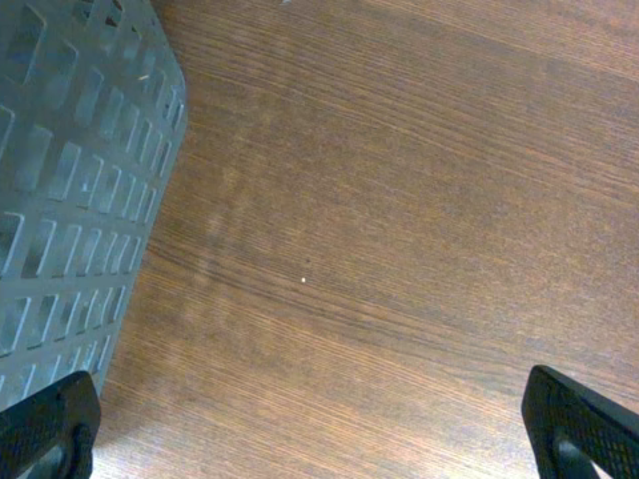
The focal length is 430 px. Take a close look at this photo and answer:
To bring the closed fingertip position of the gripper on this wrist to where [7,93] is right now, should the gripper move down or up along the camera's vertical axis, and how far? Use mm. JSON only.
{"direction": "up", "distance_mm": 88}

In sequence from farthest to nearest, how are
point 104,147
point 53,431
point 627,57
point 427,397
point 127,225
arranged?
point 627,57, point 427,397, point 127,225, point 104,147, point 53,431

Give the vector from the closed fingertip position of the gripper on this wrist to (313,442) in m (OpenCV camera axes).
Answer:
(-0.003, 0.125, 0.242)

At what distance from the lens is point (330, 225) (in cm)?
35.6

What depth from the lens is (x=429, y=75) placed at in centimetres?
36.7

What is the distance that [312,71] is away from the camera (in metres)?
0.37

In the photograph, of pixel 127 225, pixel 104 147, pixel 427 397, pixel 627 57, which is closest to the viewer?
pixel 104 147

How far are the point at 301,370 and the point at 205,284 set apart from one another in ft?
0.34

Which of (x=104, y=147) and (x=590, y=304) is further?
(x=590, y=304)

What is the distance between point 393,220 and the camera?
35.4 centimetres

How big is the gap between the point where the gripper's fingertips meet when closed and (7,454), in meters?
0.06

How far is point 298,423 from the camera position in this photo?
0.34m

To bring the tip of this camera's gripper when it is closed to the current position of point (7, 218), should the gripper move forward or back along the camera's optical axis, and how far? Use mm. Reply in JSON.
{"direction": "forward", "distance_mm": 83}

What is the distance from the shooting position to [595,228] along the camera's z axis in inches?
13.64

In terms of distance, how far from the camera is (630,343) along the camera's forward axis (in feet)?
1.10

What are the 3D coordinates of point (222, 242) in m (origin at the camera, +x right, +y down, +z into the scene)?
(-0.080, 0.003, 0.358)

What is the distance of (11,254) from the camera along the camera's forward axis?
186 millimetres

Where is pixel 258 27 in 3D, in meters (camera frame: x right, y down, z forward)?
(-0.053, -0.187, 0.378)

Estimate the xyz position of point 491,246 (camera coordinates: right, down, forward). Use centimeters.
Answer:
(13.9, 0.6, 34.8)

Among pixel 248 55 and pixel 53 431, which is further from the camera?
pixel 248 55

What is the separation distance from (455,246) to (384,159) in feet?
0.30

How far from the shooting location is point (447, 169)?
0.36 meters

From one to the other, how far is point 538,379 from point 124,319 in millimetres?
337

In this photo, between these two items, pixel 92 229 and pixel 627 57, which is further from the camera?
pixel 627 57

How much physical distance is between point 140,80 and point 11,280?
5.44 inches

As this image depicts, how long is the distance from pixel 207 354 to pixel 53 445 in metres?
0.28

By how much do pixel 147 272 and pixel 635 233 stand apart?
15.67 inches
